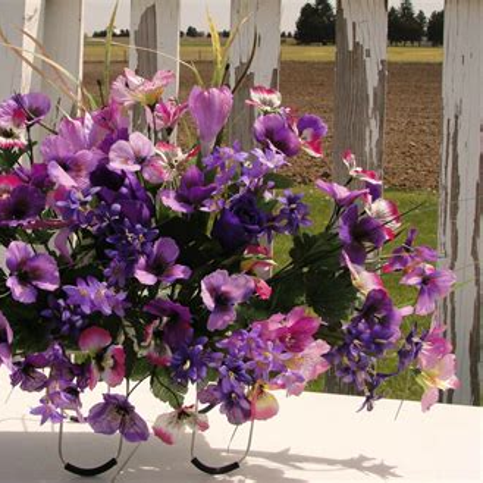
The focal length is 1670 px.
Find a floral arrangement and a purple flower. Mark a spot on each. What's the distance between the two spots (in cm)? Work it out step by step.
Floral arrangement: at (140, 272), depth ~ 160.3 cm
Purple flower: at (225, 297), depth ~ 163.6 cm
Offset in the image plane ~ 8.7 cm
Depth offset = 163.6 - 160.3 = 3.3 cm
Total distance = sqrt(offset in the image plane**2 + depth offset**2) = sqrt(8.7**2 + 3.3**2) = 9.3 cm
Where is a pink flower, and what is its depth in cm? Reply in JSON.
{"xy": [436, 366], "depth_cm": 177.8}
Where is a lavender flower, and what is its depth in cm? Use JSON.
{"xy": [30, 273], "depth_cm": 164.0}
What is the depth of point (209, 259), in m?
1.70
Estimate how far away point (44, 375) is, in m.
1.72
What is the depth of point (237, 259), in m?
1.70
